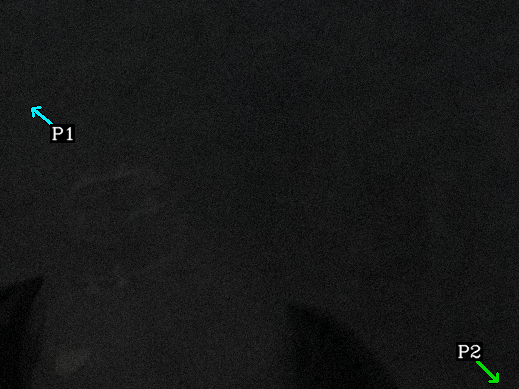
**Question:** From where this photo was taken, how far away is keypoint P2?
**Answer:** about 23.2 cm

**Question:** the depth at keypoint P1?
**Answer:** about 25.6 cm

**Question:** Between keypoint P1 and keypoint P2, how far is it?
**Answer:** about 18.0 cm

